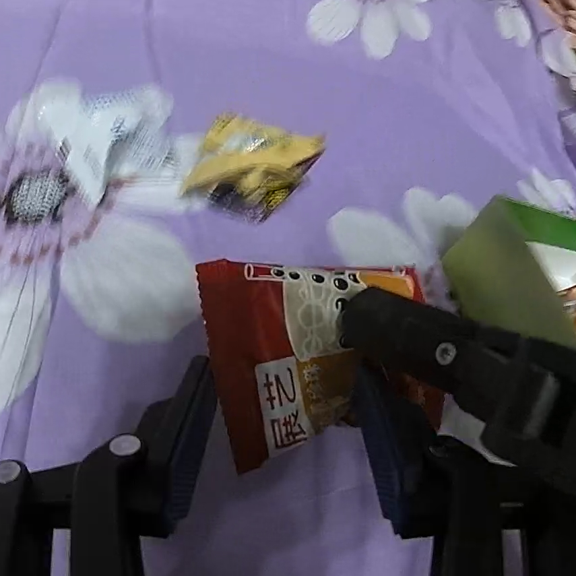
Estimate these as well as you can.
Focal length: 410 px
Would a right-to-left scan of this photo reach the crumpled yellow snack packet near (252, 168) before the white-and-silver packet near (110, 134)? yes
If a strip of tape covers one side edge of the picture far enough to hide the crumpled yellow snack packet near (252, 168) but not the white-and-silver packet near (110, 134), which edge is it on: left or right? right
